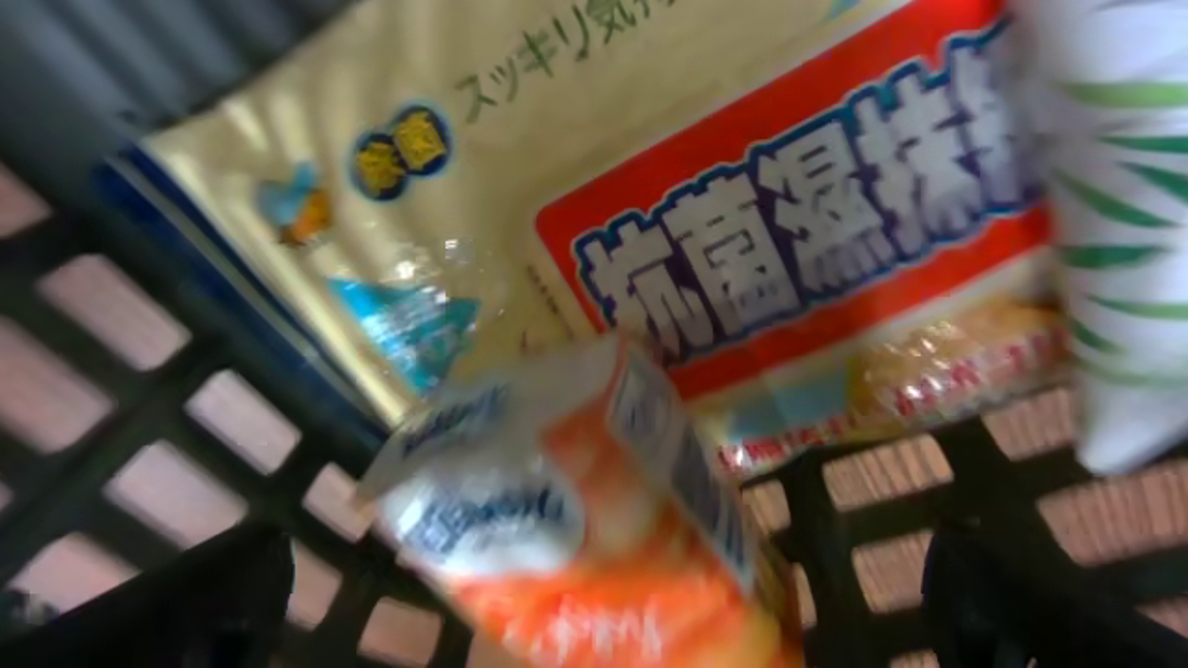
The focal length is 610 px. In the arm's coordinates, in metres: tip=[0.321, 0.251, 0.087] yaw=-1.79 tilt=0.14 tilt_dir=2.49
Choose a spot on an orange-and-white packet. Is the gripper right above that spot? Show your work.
Orange-and-white packet: at (578, 520)
Going straight down, the gripper lands at: (589, 548)
Error right in the picture: about -0.001 m
Error up in the picture: about 0.014 m
Picture right, in the arm's axes = (cos(yaw), sin(yaw)) = (cos(-1.79), sin(-1.79)) = (-0.217, -0.976)
Picture up, in the arm's axes = (-sin(yaw), cos(yaw)) = (0.976, -0.217)
Move = error right * picture right + error up * picture up = -0.001 * (-0.217, -0.976) + 0.014 * (0.976, -0.217) = (0.014, -0.002) m
Target = tip + move = (0.321, 0.251) + (0.014, -0.002) = (0.335, 0.249) m
Distance to move = sqrt(0.014^2 + (-0.002)^2) = 0.014 m
Lined up (within 0.02 m)? 0.014 < 0.02, so yes
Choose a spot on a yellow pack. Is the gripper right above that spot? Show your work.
Yellow pack: at (745, 205)
Going straight down, the gripper lands at: (589, 548)
Error right in the picture: about 0.022 m
Error up in the picture: about 0.046 m
Picture right, in the arm's axes = (cos(yaw), sin(yaw)) = (cos(-1.79), sin(-1.79)) = (-0.217, -0.976)
Picture up, in the arm's axes = (-sin(yaw), cos(yaw)) = (0.976, -0.217)
Move = error right * picture right + error up * picture up = 0.022 * (-0.217, -0.976) + 0.046 * (0.976, -0.217) = (0.040, -0.031) m
Target = tip + move = (0.321, 0.251) + (0.040, -0.031) = (0.361, 0.220) m
Distance to move = sqrt(0.040^2 + (-0.031)^2) = 0.051 m
Lined up (within 0.02 m)? 0.051 >= 0.02, so no
